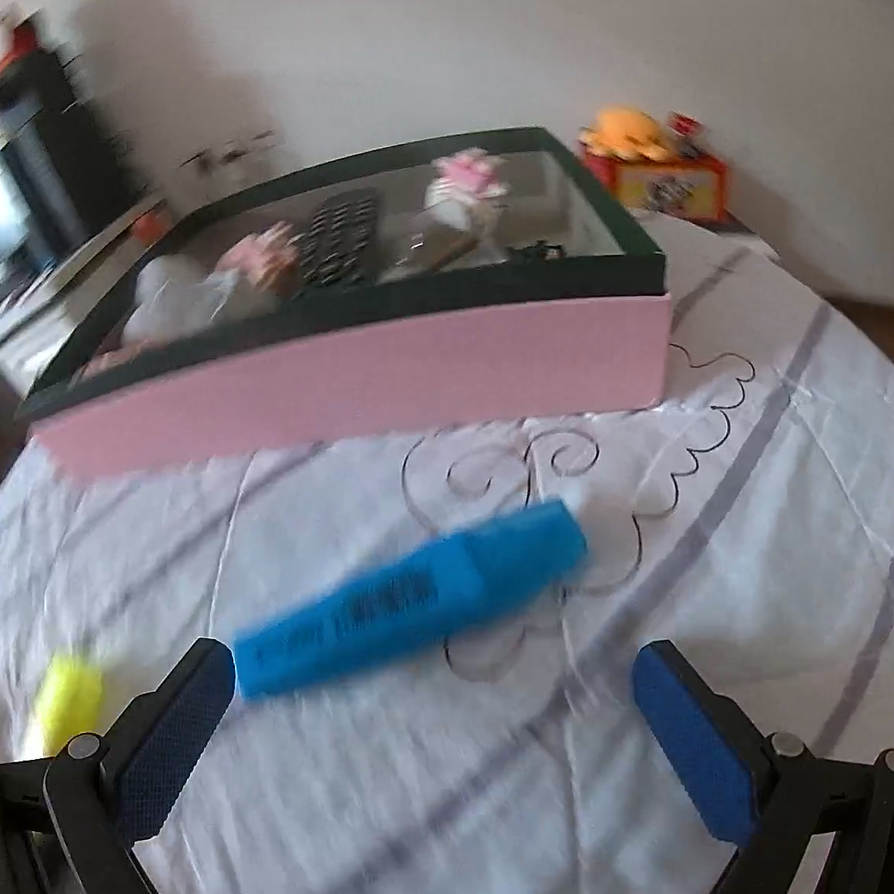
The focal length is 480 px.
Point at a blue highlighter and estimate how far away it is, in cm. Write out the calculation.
Position in the image: (467, 578)
Edges: (391, 564), (425, 648)
Apparent span = √((425 - 391)² + (648 - 564)²) = 91 px
Real span ≈ 2.3 cm
Depth = focal length · real span / apparent span = 480 · 2.3 / 91 = 12.1 cm
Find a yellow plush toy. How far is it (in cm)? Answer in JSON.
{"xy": [626, 133], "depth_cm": 70.9}
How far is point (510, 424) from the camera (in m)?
0.16
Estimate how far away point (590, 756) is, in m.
0.10
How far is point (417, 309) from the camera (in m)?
0.13
